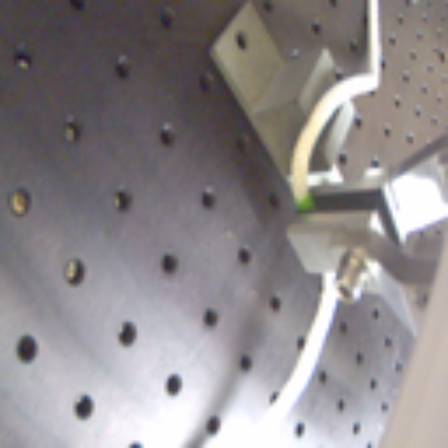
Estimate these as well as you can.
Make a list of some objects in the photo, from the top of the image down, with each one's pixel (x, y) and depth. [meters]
- white tube: [337, 92]; 0.133 m
- metal bracket: [274, 92]; 0.146 m

